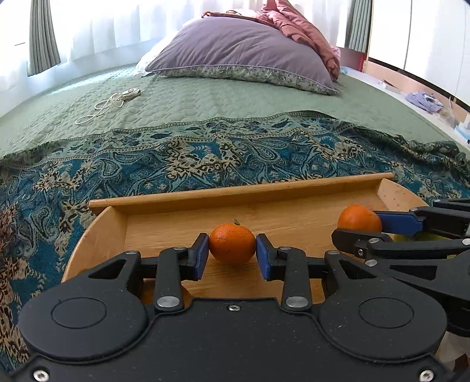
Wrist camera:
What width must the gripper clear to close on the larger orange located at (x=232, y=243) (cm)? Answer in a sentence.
Side to side, the width of the larger orange located at (x=232, y=243) is about 3.1 cm.
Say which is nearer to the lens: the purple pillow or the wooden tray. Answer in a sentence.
From the camera's viewpoint, the closer of the purple pillow and the wooden tray is the wooden tray.
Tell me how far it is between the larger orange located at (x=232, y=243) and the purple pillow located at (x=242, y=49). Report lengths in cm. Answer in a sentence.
The real-world distance between the larger orange located at (x=232, y=243) and the purple pillow located at (x=242, y=49) is approximately 68.7 cm.
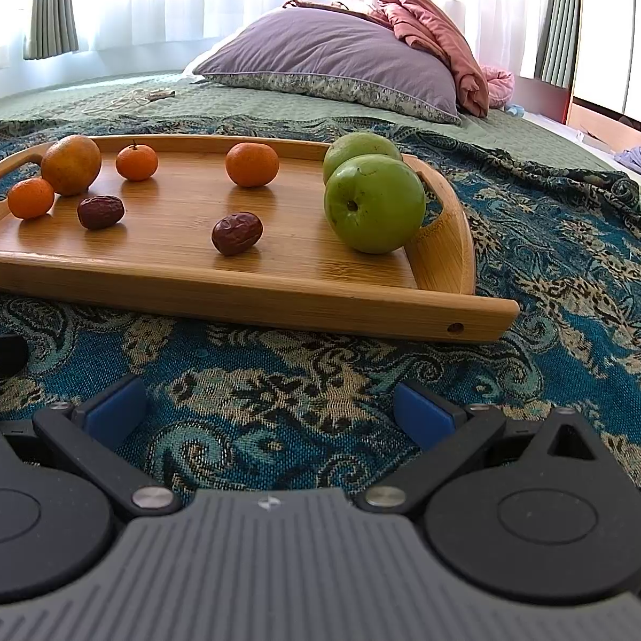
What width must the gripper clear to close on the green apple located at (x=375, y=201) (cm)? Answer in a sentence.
Side to side, the width of the green apple located at (x=375, y=201) is about 5.5 cm.
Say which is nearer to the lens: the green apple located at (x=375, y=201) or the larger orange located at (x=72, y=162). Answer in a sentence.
From the camera's viewpoint, the closer of the green apple located at (x=375, y=201) and the larger orange located at (x=72, y=162) is the green apple.
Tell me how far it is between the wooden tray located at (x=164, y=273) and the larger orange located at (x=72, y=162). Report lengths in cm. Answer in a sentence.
The real-world distance between the wooden tray located at (x=164, y=273) and the larger orange located at (x=72, y=162) is approximately 16.3 cm.
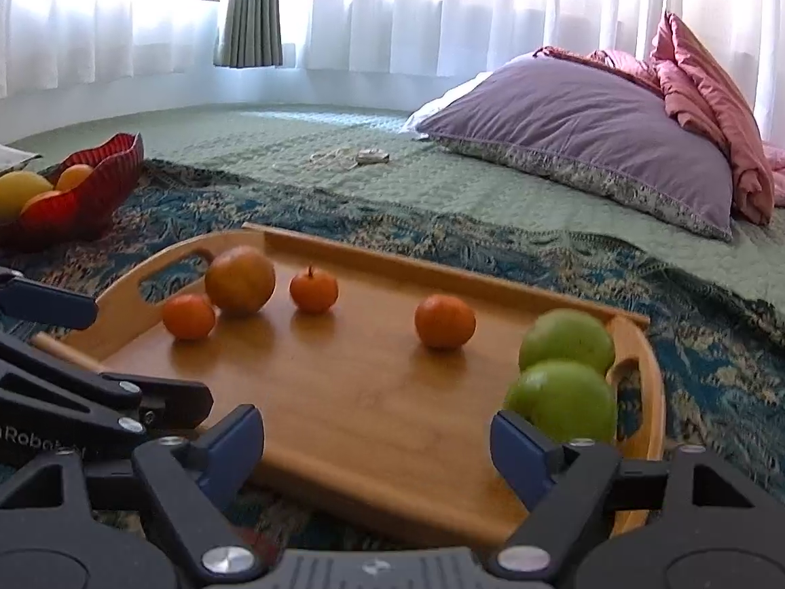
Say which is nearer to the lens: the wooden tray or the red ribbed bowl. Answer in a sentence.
From the camera's viewpoint, the closer of the wooden tray and the red ribbed bowl is the wooden tray.
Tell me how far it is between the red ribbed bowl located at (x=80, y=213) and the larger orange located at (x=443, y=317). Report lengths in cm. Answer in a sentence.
The real-world distance between the red ribbed bowl located at (x=80, y=213) and the larger orange located at (x=443, y=317) is approximately 37.6 cm.
